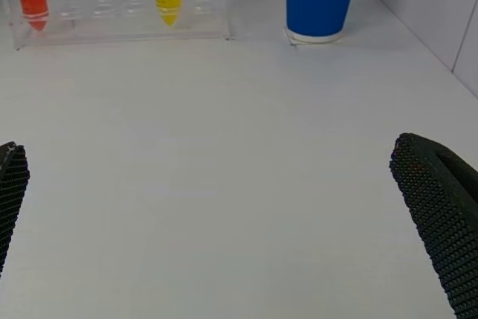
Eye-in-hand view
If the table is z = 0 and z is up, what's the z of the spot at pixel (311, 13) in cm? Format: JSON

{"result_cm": 3.4}

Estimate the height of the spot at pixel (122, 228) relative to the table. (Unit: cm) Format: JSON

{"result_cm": 0.0}

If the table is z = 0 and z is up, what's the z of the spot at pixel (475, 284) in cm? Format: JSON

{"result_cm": 14.2}

